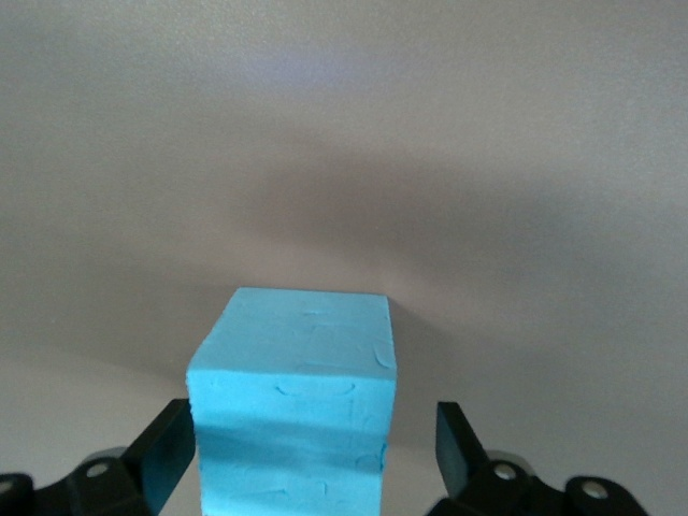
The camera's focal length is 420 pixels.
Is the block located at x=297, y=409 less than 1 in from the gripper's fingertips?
No.
